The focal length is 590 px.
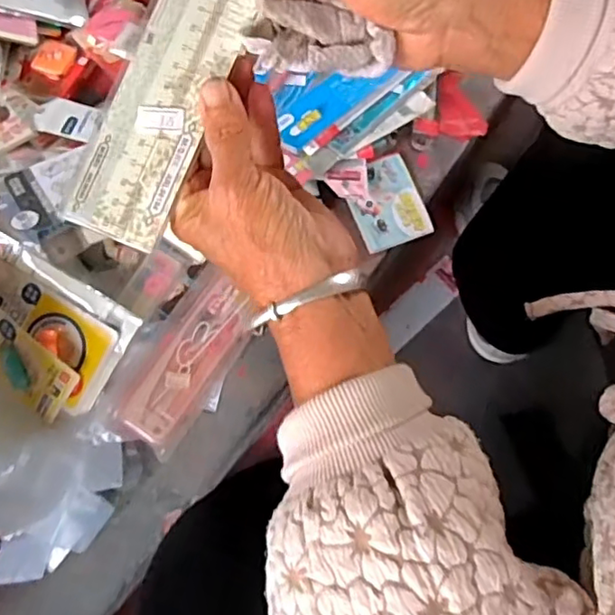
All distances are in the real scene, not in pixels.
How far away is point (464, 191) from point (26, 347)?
0.564m

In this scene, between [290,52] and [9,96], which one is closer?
[290,52]

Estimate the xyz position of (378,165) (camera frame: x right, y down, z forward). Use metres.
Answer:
(0.070, -0.148, 0.600)

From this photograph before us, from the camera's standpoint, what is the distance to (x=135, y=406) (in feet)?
1.664

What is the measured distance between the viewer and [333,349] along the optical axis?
25.4cm

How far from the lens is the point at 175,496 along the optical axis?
20.31 inches

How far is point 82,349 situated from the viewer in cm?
49.9

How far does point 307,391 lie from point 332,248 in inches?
2.47

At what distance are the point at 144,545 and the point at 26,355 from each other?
18.2 centimetres

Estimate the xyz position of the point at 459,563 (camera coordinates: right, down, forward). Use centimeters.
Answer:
(4.8, 8.2, 21.7)

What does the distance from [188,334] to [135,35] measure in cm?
32.8

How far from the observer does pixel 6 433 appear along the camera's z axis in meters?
0.515

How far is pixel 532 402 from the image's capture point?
0.790 m

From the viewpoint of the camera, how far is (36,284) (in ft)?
1.622

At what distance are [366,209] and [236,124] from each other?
13.52 inches

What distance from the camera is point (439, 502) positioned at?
225 mm

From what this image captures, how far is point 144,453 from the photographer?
1.704ft

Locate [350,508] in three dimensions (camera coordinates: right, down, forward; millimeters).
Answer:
(14, 69, 226)

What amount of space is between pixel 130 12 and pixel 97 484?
1.564ft
